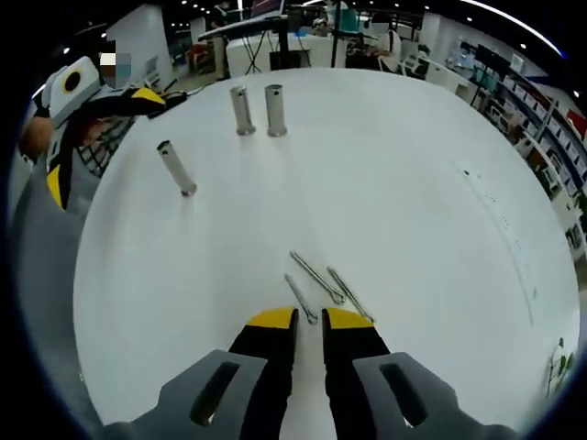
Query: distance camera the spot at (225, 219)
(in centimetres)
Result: About 15.9 cm
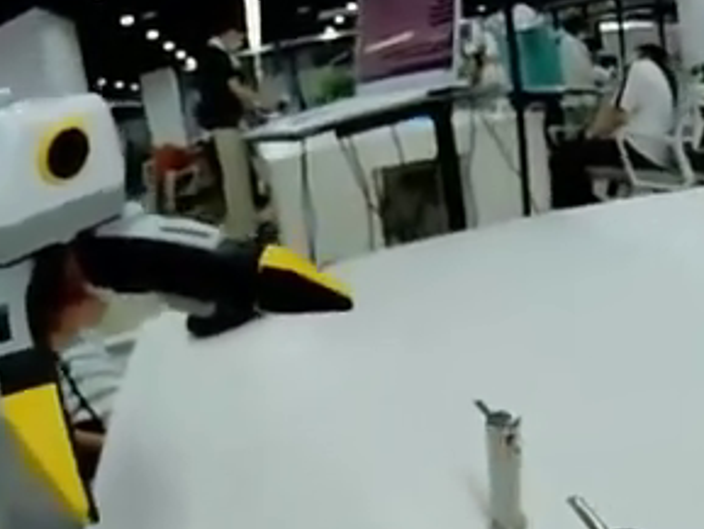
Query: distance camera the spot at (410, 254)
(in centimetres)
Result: About 57.6 cm
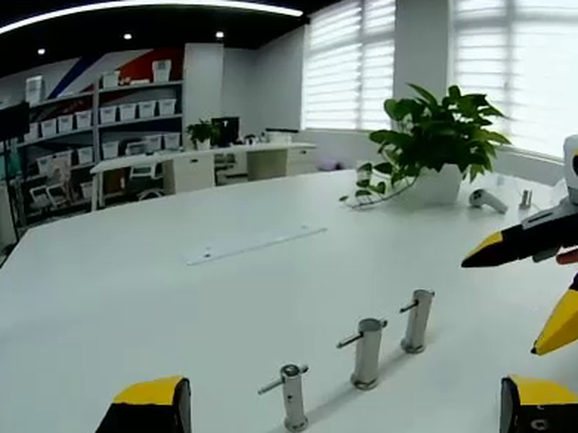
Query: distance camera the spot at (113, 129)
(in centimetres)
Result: About 435.1 cm
